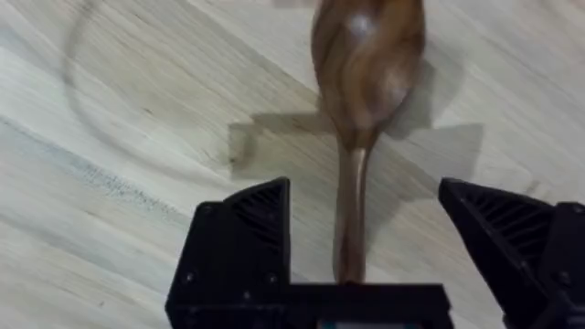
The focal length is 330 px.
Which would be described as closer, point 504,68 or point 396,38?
point 396,38

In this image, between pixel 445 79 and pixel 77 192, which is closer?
pixel 445 79

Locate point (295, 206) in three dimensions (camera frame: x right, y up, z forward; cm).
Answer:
(0.5, -3.1, 26.7)

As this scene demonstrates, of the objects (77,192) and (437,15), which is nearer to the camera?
(437,15)

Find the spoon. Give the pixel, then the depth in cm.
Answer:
[363, 63], 20.2 cm

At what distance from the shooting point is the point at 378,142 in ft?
0.806

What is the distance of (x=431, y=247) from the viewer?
283 mm

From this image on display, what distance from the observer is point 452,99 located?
0.765 ft

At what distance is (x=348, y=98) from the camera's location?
0.211m

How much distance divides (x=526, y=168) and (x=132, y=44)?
0.297 meters

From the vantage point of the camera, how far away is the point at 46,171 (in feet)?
0.828

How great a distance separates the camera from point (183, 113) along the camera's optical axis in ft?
0.771

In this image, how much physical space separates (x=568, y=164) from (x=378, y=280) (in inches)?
6.82

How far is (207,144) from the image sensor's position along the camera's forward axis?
24.5 centimetres

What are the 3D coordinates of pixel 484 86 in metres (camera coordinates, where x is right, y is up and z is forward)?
(0.135, 0.056, 0.230)

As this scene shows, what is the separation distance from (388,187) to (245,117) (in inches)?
4.85

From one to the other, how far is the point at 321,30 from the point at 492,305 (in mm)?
290

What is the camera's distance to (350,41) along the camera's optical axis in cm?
19.8
